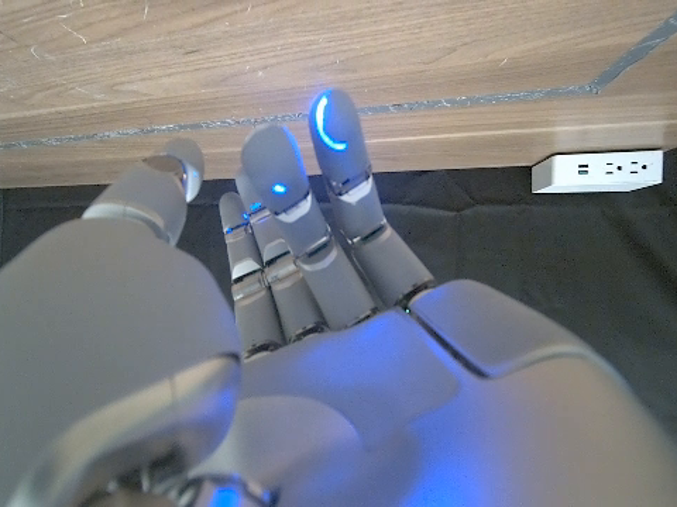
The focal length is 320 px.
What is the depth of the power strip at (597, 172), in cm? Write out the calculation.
Actual size ≈ 5.3 cm
Edges: (596, 154), (598, 190)
Size in the image = √((598 − 596)² + (190 − 154)²) = 36 px
Depth = focal length × actual size / size in the image = 320 × 5.3 / 36 = 47.1 cm
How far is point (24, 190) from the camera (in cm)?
83.6
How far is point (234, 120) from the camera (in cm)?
39.3
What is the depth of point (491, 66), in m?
0.273
